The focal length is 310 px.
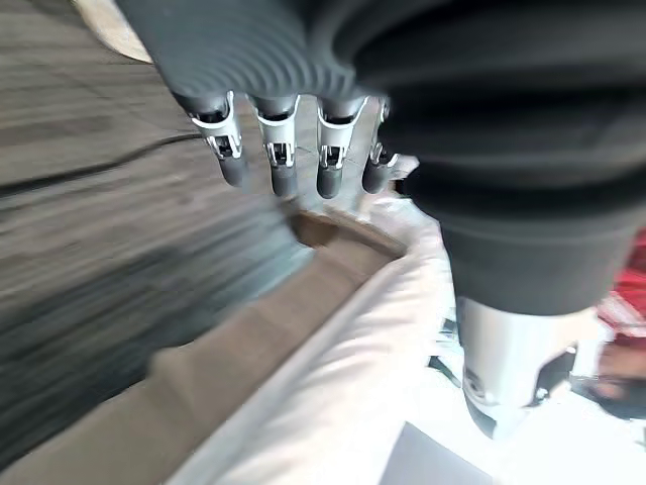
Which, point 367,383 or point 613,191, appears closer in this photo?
point 613,191

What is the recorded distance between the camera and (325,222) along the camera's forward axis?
1.022 metres

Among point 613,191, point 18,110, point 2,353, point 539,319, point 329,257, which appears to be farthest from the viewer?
point 329,257

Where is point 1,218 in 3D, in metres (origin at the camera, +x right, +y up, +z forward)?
(-0.540, 0.069, 0.516)

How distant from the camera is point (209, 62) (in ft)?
0.235

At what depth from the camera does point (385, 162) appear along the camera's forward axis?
166mm

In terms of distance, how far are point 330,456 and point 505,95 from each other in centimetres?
45.5

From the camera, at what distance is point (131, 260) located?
714 millimetres

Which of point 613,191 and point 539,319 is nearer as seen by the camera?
point 613,191

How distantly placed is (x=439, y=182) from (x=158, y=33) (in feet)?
0.230

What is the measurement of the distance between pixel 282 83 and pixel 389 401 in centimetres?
50.7

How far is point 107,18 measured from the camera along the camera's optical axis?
509 millimetres

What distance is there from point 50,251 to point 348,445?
0.625 meters

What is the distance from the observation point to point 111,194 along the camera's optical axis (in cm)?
63.5

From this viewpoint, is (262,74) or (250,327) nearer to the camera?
(262,74)

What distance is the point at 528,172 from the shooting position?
0.210 feet

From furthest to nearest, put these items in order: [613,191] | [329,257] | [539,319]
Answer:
1. [329,257]
2. [539,319]
3. [613,191]

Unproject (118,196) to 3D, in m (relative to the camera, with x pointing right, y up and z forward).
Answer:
(-0.431, 0.131, 0.647)

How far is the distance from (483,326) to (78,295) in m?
0.789

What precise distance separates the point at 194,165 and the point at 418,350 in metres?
0.648

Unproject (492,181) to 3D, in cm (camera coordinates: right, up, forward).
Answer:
(3.6, 1.8, 7.1)

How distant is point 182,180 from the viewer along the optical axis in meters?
0.742

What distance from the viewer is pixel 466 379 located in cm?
15.0
